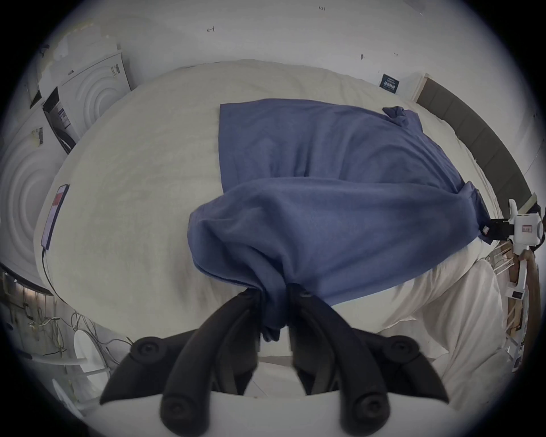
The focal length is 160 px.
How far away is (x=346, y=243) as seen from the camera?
0.443ft

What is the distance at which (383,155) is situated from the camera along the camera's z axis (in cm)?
20.7

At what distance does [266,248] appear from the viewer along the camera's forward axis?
0.377 ft

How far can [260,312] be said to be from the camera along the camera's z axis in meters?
0.084

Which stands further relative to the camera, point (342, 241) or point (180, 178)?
point (180, 178)

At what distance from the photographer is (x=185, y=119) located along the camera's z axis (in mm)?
236

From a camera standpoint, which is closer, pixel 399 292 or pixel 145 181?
pixel 399 292

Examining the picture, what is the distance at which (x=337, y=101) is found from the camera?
1.035ft

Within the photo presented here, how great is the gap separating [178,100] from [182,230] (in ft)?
1.214

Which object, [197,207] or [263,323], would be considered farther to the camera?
[197,207]

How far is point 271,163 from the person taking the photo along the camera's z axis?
187mm

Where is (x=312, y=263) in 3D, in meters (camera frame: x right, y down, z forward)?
(0.031, 0.035, 0.122)

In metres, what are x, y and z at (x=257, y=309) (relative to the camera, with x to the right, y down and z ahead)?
(-0.008, 0.050, 0.080)

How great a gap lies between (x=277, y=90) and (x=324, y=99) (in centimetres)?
11.9

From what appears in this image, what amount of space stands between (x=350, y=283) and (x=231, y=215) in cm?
12.0

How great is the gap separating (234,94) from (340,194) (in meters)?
0.327

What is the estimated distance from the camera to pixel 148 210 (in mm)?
149

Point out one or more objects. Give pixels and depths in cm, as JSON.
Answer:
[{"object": "shirt", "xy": [324, 165], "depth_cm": 18.9}]
